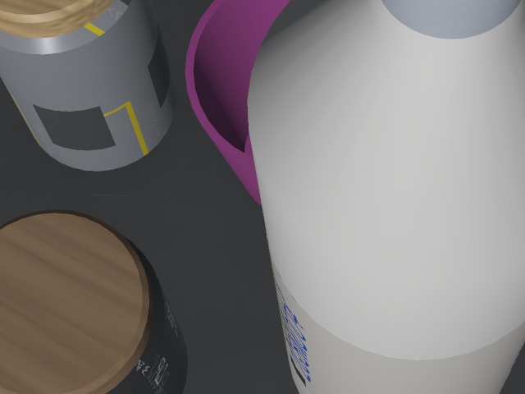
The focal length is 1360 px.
Prompt: In this image, which is closer: the spot at pixel (x=362, y=28) or the spot at pixel (x=102, y=25)?
Response: the spot at pixel (x=362, y=28)

Prompt: Estimate the camera's range to the spot at pixel (x=404, y=254).
Response: around 30.4cm

Prompt: What's the distance to the spot at pixel (x=115, y=333) from the camera position?
Response: around 44.7cm

Prompt: For the spot at pixel (x=480, y=253) and the spot at pixel (x=120, y=10), whose distance to the camera is larger?
Response: the spot at pixel (x=120, y=10)

Prompt: Tell me the distance between the camera and the spot at pixel (x=445, y=75).
Response: around 27.0cm

